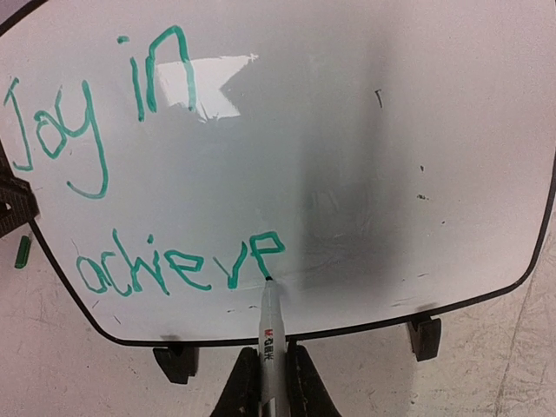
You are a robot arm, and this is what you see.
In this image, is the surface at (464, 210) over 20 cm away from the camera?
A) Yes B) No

B)

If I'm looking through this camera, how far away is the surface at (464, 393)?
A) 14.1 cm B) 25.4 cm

A)

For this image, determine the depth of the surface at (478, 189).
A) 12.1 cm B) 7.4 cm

A)

